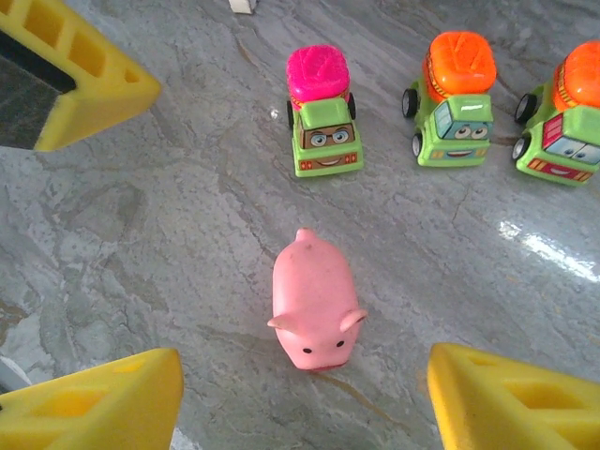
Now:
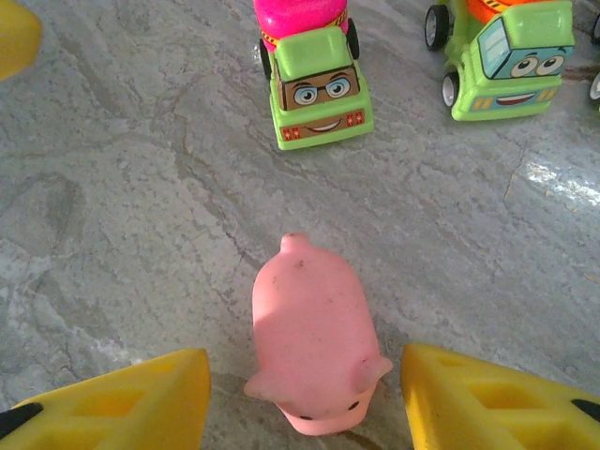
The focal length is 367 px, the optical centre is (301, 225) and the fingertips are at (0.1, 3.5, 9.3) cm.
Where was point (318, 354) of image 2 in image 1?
[318, 305]
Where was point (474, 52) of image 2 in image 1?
[432, 120]
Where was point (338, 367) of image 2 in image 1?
[331, 315]
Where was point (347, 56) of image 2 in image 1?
[347, 117]
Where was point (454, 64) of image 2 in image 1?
[419, 128]
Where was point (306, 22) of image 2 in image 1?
[322, 93]
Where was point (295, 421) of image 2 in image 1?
[298, 357]
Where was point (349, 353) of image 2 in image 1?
[339, 306]
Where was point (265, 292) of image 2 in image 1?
[284, 264]
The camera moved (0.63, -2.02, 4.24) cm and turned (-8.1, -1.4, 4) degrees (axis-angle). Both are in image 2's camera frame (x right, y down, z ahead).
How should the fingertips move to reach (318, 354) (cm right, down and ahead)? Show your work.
In image 1: (318, 305)
Lens distortion: small
Without the rotation = (318, 305) rotated by (8.1, 1.4, -4) degrees = (330, 250)
Disparity in y = 250 − 354 = -104 px
Pixels from centre = 250 − 225 = 25 px
Depth = (focal length × move down − pixels from centre × move ahead) / disparity = (367 × (-2.02) − 25 × 4.24) / (-104) = (-741.34 − 106) / (-104) = -847.34 / (-104) = 8.1 cm
Right of the camera = (x − centre x) × depth / focal length = (318 − 301) × 8.1 / 367 = 0.4 cm
Down from the camera = (y − centre y) × depth / focal length = (354 − 225) × 8.1 / 367 = 2.8 cm
From the fingertips = (right, down, depth) − fingertips = (0.4, 2.8, 8.1) − (0.1, 3.5, 9.3) = (0.3, -0.7, -1.2) cm
Between the fingers? maybe
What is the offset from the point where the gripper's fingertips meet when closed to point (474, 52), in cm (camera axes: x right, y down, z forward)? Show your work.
In image 1: (432, 120)
Lens distortion: small
Without the rotation = (432, 120) rotated by (8.1, 1.4, -4) degrees = (440, 50)
Disparity in x = 440 − 474 = -34 px
Pixels from centre = 440 − 301 = 139 px
Depth = (focal length × move right − pixels from centre × move ahead) / disparity = (367 × 0.63 − 139 × 4.24) / (-34) = (231.21 − 589.36) / (-34) = -358.15 / (-34) = 10.5 cm
Right of the camera = (x − centre x) × depth / focal length = (474 − 301) × 10.5 / 367 = 4.9 cm
Down from the camera = (y − centre y) × depth / focal length = (52 − 225) × 10.5 / 367 = -4.9 cm
From the fingertips = (right, down, depth) − fingertips = (4.9, -4.9, 10.5) − (0.1, 3.5, 9.3) = (4.8, -8.4, 1.2) cm
Between the fingers? no
